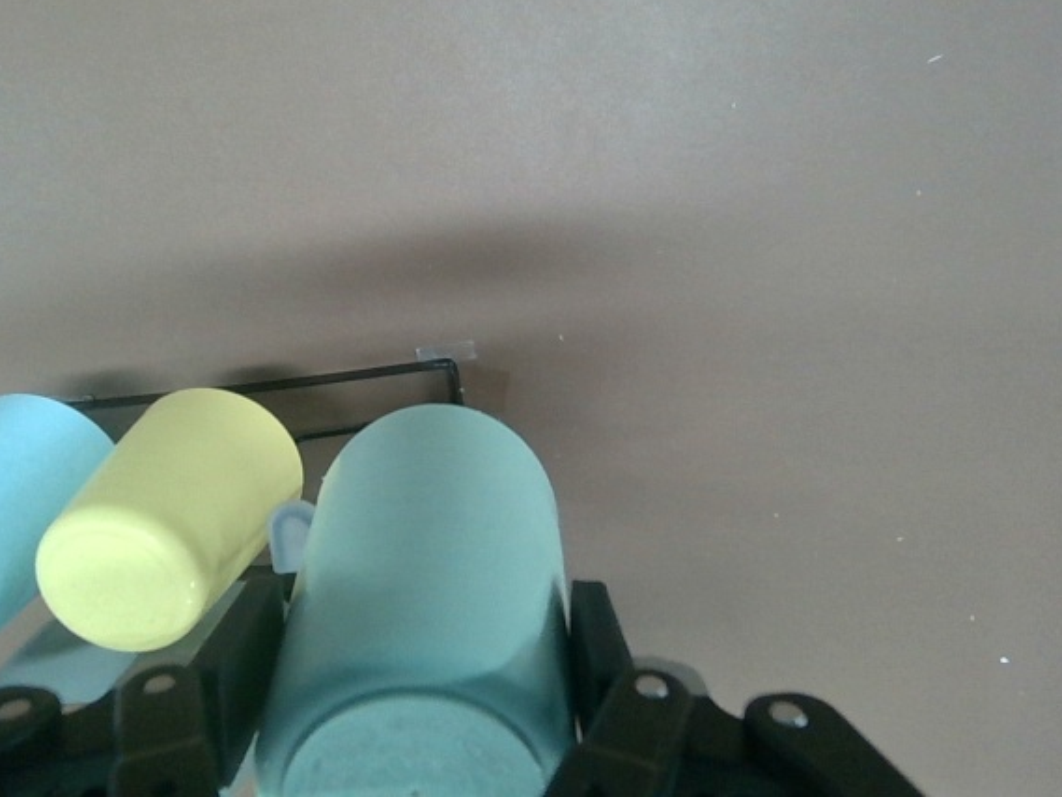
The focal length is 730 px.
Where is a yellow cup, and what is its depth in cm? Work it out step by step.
Position in the image: (165, 525)
Edges: (76, 634), (262, 407)
Size in pixels = sqrt((262 - 76)^2 + (634 - 407)^2) = 293 px
Actual size ≈ 10.1 cm
Distance = focal length * actual size / size in pixels = 730 * 10.1 / 293 = 25.2 cm
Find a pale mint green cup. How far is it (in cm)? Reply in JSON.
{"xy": [422, 684], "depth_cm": 12.4}
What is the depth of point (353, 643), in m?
0.13
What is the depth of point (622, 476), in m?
0.38
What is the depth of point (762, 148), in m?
0.34
